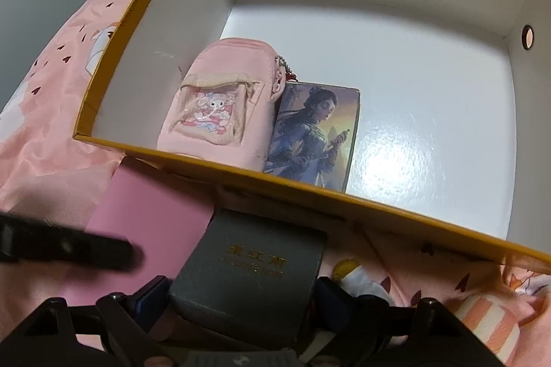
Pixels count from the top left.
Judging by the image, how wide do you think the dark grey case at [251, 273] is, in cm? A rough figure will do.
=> Approximately 6 centimeters.
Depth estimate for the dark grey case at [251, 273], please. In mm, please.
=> It's roughly 124 millimeters from the lens.
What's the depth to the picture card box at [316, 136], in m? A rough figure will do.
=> Looks like 0.18 meters.
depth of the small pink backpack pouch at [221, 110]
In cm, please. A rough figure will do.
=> I'd estimate 19 centimeters.
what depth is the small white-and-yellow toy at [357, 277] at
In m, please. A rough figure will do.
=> It's roughly 0.15 meters from the lens.
